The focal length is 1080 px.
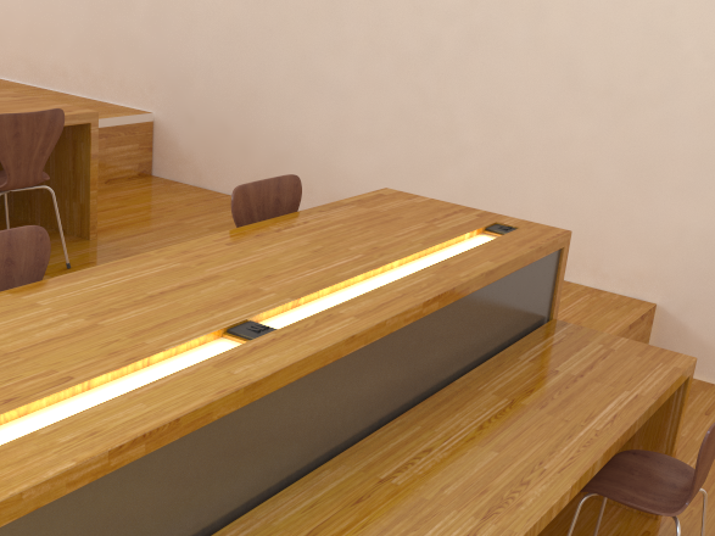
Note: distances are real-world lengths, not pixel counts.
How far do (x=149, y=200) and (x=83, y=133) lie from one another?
999 millimetres

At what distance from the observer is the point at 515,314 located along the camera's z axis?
3.52 m

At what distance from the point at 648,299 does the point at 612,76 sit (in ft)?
3.48

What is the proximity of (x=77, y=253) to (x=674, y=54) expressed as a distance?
9.29ft

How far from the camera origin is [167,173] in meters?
6.56

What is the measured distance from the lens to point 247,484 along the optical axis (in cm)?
234

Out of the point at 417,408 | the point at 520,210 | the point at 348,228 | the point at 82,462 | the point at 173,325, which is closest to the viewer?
the point at 82,462

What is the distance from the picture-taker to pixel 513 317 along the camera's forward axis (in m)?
3.51

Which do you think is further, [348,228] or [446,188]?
[446,188]

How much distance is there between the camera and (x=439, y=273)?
10.2ft

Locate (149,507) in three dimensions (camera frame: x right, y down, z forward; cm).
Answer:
(-40, 46, 205)

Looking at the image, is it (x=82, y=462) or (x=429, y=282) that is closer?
(x=82, y=462)

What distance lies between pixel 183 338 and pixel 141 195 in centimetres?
381

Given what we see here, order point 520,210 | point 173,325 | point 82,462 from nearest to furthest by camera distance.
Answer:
1. point 82,462
2. point 173,325
3. point 520,210

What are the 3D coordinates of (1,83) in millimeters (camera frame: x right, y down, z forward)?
(-2227, -1150, 6957)

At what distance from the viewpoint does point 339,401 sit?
2611 millimetres

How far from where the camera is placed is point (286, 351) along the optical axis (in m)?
2.42

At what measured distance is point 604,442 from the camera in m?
2.85

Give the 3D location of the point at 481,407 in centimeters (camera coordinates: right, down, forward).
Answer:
(35, 39, 300)

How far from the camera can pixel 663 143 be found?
4958 millimetres

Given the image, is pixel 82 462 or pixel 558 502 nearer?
pixel 82 462

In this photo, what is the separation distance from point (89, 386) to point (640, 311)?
3354mm

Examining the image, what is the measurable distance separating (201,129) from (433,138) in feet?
4.96
